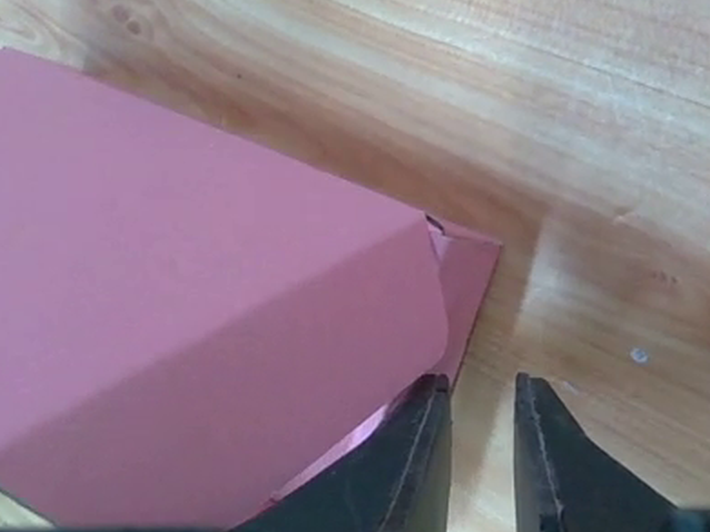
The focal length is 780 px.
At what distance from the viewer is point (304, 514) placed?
0.271ft

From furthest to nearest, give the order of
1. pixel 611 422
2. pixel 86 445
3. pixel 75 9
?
pixel 75 9, pixel 611 422, pixel 86 445

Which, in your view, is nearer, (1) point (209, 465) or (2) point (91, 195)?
(1) point (209, 465)

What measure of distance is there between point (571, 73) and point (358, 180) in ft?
0.174

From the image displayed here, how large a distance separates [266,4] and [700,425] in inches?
4.92

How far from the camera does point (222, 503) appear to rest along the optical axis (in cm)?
10.8

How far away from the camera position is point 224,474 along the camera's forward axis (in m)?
0.109

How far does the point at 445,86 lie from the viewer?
152 millimetres

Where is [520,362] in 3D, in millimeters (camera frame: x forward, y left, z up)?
(155, -34, -20)

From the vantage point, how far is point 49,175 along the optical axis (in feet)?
0.476

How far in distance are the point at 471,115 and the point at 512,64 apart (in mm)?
13

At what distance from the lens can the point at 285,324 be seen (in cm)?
11.6

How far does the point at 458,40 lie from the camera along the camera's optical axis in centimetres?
14.8

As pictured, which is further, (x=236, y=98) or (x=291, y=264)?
(x=236, y=98)

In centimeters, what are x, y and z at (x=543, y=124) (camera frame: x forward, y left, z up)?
(14.1, -3.5, 2.6)

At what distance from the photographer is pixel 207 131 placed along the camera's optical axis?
164 mm

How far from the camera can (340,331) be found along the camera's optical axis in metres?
0.124

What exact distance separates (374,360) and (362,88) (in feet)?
0.206

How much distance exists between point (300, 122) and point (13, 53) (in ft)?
0.238

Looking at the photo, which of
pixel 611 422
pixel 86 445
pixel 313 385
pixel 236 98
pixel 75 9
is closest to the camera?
pixel 86 445

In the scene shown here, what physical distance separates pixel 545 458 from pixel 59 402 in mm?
59

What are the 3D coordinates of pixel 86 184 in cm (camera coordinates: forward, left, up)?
(14.3, 4.5, 1.4)

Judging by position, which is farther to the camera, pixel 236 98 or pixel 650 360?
pixel 236 98
